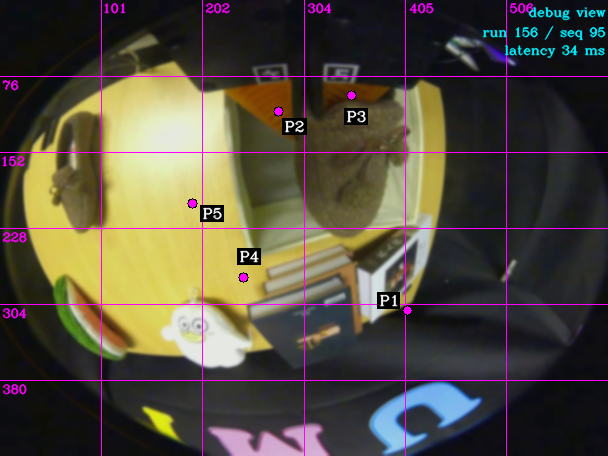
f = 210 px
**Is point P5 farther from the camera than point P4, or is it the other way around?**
point P4

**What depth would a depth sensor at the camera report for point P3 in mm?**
82 millimeters

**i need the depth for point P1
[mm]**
660 millimeters

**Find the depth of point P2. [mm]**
97 millimeters

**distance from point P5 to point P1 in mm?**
787 millimeters

